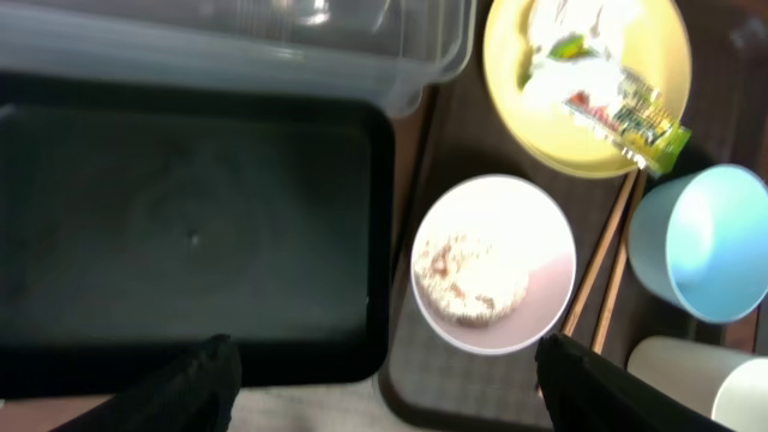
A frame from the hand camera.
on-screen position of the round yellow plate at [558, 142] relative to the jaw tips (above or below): Above.
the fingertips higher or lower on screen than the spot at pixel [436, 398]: Higher.
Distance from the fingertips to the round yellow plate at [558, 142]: 0.285 meters.
